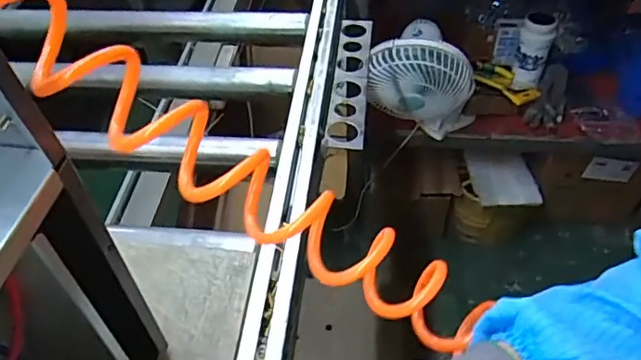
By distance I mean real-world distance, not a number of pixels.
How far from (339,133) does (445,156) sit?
2.010 ft

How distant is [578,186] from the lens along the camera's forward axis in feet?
4.363

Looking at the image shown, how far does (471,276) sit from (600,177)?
14.80 inches

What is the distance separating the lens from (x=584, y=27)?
50.84 inches

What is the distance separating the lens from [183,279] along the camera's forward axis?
0.536m

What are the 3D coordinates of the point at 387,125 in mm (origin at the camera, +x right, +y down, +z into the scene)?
(144, -118, 1199)

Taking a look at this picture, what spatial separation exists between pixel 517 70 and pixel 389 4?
338 millimetres

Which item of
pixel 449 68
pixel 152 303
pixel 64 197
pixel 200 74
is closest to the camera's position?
pixel 64 197

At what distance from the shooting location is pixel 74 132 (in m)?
0.703

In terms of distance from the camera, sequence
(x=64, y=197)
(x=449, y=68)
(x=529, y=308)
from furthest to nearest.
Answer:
1. (x=449, y=68)
2. (x=529, y=308)
3. (x=64, y=197)

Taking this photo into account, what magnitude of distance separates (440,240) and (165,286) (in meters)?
0.933

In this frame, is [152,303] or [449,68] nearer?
[152,303]

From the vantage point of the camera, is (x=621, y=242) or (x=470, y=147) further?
(x=621, y=242)

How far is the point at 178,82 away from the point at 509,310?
580mm

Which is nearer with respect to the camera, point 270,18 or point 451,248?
point 270,18

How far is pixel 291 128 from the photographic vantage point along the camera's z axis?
2.232 feet

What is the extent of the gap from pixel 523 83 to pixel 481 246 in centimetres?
40.1

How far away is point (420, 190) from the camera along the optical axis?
1.297m

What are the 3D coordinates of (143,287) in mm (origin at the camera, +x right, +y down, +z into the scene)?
(-172, 104, 525)

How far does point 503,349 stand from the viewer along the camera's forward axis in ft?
1.134

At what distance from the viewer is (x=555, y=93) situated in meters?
1.226

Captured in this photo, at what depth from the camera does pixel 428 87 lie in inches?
39.61

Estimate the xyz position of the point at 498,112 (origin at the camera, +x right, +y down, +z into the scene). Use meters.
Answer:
(0.379, -0.144, 1.195)
